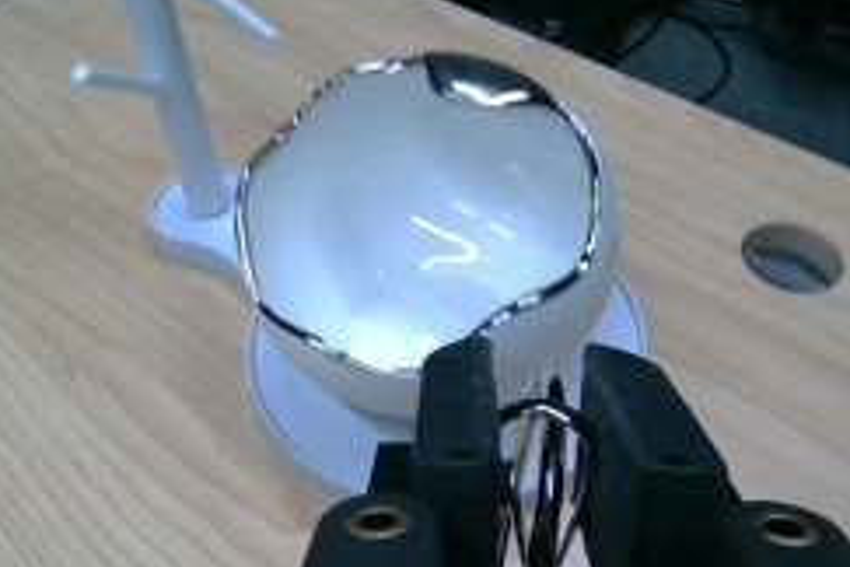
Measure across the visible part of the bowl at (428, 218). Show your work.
Physical size ≈ 12.9 cm
Edge pixels: (243, 267), (614, 200)
Apparent size = √((614 - 243)² + (267 - 200)²) = 377 px
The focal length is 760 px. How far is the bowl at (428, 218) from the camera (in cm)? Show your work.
Distance = focal length · physical size / apparent size = 760 · 12.9 / 377 = 26.0 cm
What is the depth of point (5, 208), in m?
0.396
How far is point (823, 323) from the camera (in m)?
0.348
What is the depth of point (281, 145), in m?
0.280
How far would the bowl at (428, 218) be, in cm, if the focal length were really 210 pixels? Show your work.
Distance = focal length · physical size / apparent size = 210 · 12.9 / 377 = 7.2 cm
